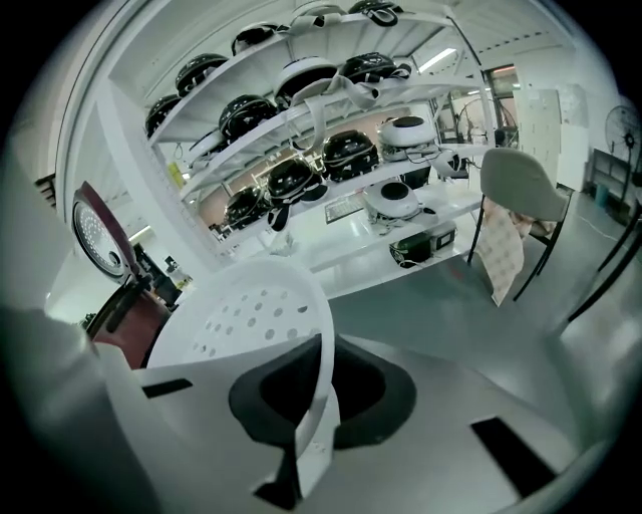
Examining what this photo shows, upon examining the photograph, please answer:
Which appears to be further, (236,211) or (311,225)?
(311,225)

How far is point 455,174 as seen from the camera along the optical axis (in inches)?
22.56

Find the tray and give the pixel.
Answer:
(251, 311)

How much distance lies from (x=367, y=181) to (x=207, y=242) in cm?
107.1

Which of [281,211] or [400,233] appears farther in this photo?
[400,233]

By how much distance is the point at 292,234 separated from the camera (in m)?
1.650

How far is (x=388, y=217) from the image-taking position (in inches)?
38.47

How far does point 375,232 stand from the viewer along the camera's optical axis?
3.278ft

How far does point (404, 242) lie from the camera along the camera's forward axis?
3.849ft

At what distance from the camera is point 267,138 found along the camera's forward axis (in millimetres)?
719

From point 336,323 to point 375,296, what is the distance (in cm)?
34.4

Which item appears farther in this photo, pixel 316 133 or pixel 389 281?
pixel 389 281

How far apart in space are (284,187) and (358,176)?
41.7 centimetres

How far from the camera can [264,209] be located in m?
1.008

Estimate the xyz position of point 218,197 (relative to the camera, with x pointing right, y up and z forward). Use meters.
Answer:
(-4.564, 2.816, 5.425)

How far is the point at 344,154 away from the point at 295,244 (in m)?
0.908

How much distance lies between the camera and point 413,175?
1.324 meters

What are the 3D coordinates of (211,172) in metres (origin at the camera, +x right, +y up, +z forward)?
(-0.607, 0.485, 0.628)
